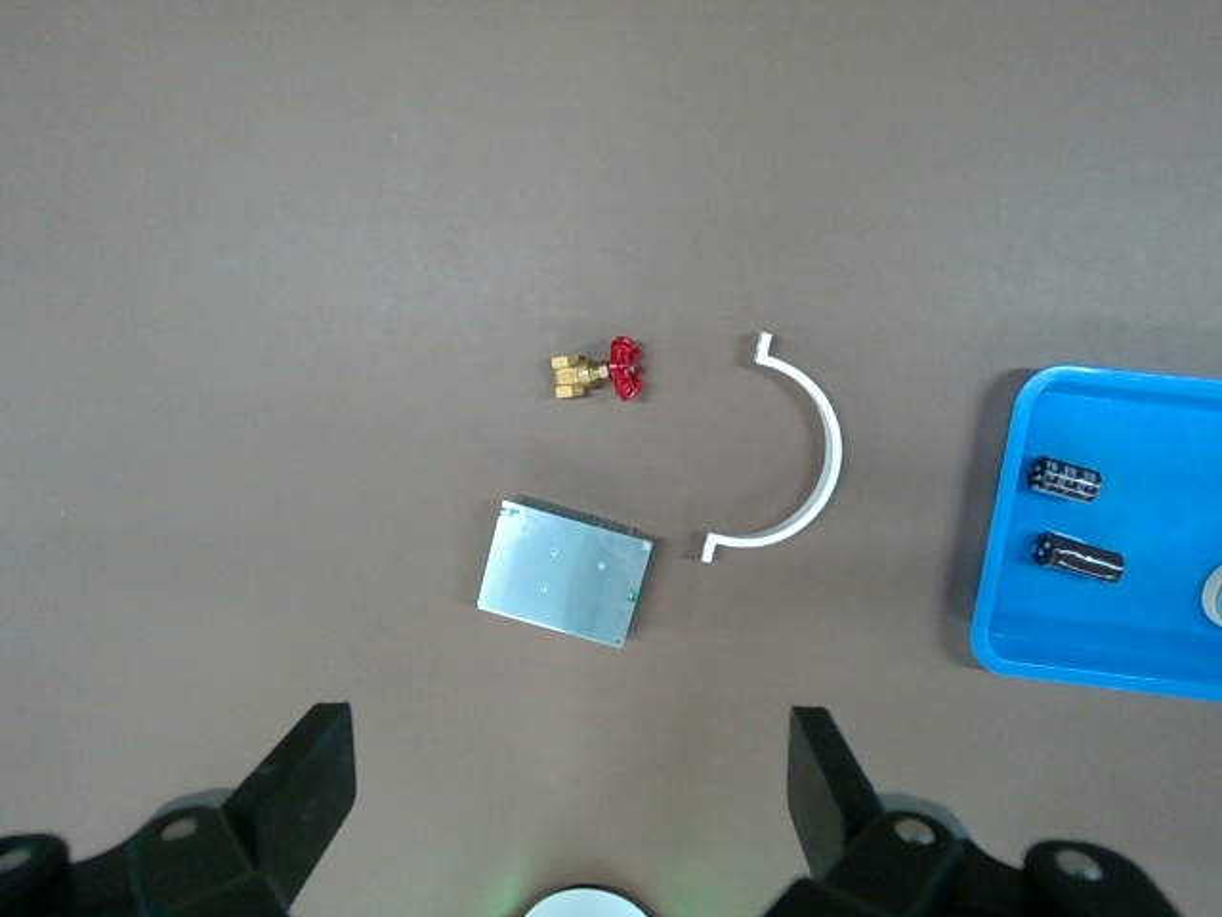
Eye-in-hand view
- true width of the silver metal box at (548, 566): 132 millimeters
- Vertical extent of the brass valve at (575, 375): 26 millimeters
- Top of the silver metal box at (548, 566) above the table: 37 millimeters
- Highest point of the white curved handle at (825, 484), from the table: 26 millimeters
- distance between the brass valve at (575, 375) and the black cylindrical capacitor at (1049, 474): 399 millimeters
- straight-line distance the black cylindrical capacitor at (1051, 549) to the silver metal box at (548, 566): 420 millimeters
